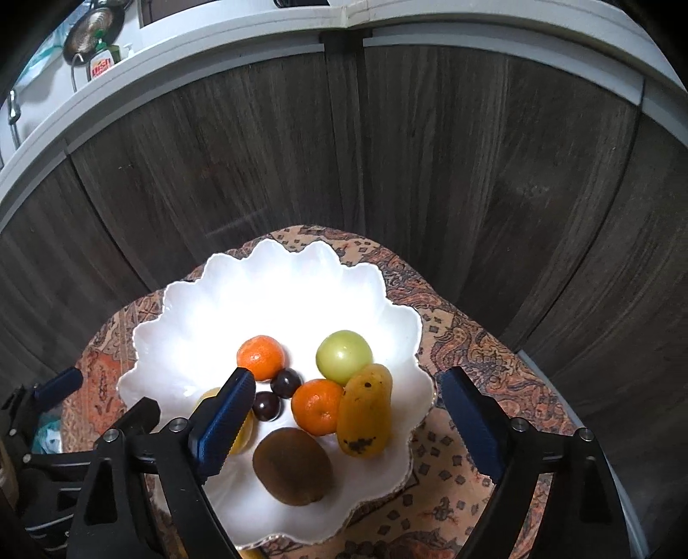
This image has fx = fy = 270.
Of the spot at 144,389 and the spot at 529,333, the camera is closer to the spot at 144,389.
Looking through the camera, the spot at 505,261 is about 26 centimeters away.
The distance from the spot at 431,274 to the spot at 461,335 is 16 centimeters.
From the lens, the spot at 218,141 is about 30 centimeters away.
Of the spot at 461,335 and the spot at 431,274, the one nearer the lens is the spot at 461,335.
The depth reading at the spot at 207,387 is 24 centimeters.
